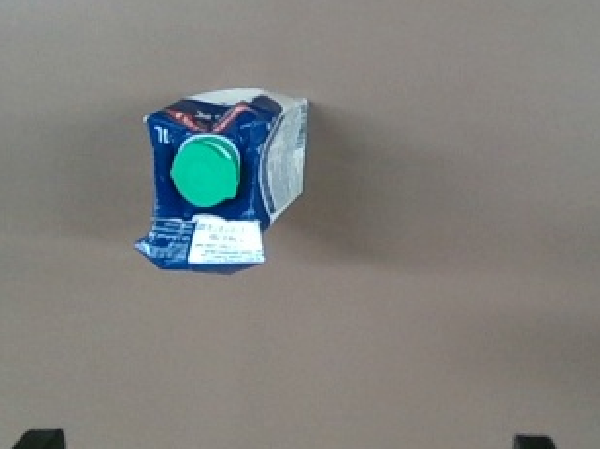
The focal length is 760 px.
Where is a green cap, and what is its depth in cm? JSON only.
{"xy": [206, 170], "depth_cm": 35.4}
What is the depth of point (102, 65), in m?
0.544
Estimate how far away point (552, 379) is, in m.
0.577
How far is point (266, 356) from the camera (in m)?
0.581
